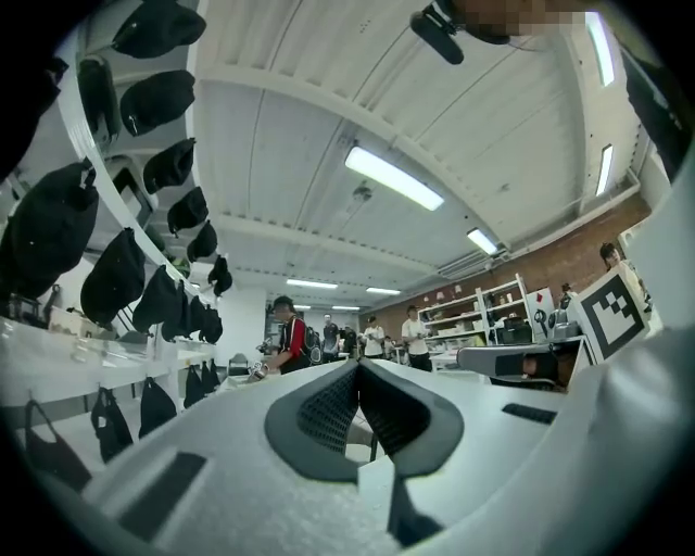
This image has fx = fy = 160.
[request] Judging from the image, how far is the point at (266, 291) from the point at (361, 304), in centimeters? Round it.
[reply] About 307 cm.
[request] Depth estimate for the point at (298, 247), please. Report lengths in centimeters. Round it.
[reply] 299 cm or so.
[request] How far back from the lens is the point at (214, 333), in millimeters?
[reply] About 1045 mm from the camera.
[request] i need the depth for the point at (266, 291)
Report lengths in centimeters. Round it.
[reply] Maybe 486 cm.
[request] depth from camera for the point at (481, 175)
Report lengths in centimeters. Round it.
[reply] Estimated at 157 cm.
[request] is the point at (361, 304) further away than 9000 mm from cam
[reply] no
